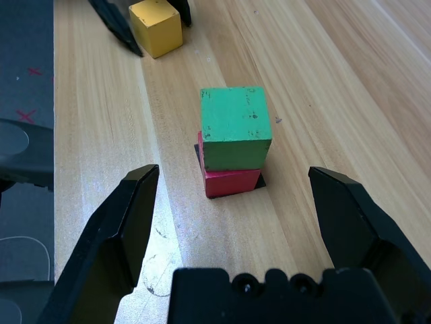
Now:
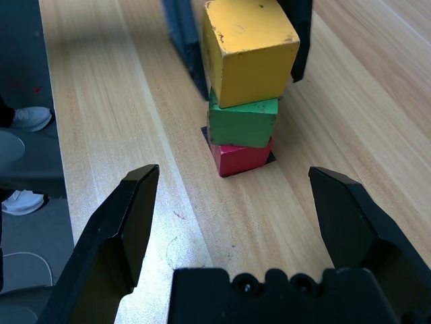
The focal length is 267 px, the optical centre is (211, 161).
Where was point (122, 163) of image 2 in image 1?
[112, 173]
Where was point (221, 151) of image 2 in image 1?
[207, 176]
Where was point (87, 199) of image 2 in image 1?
[73, 207]
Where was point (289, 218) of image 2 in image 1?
[271, 248]
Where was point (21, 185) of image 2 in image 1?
[22, 178]
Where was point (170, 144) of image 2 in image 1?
[161, 159]
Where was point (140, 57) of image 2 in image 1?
[144, 65]
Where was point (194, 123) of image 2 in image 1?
[188, 138]
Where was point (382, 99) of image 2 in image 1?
[385, 131]
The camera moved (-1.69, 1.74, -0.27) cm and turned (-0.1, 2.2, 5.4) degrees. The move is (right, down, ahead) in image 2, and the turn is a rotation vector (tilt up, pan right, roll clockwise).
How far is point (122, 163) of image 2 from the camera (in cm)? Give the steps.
In image 1: (112, 173)
Lens distortion: small
Without the rotation = (112, 173) rotated by (0.1, -2.2, -5.4) degrees = (102, 183)
Parallax in x = 102 − 122 = -20 px
Pixels from centre = 102 − 211 = -109 px
Depth = (focal length × move right − pixels from centre × move ahead) ÷ parallax = (267 × (-1.69) − (-109) × (-0.27)) ÷ (-20) = (-451.23 − 29.43) ÷ (-20) = -480.66 ÷ (-20) = 24.0 cm
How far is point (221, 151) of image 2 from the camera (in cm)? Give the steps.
In image 1: (207, 176)
Lens distortion: small
Without the rotation = (207, 176) rotated by (0.1, -2.2, -5.4) degrees = (198, 176)
Parallax in y = 176 − 151 = 25 px
Pixels from centre = 176 − 161 = 15 px
Depth = (focal length × move down − pixels from centre × move ahead) ÷ parallax = (267 × 1.74 − 15 × (-0.27)) ÷ 25 = (464.58 − (-4.05)) ÷ 25 = 468.63 ÷ 25 = 18.7 cm
